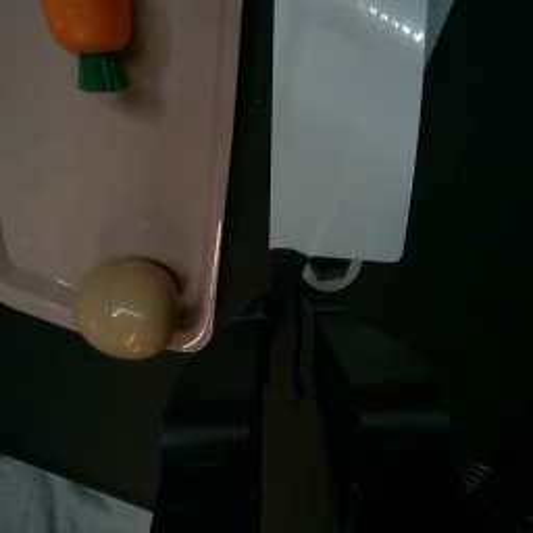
breadth of the beige ball @ (125, 309)	2.1 inches
farthest of the toy carrot @ (88, 26) and the pink cutting board @ (146, 167)	The pink cutting board
the pink cutting board @ (146, 167) distance from the beige ball @ (125, 309)	2.2 inches
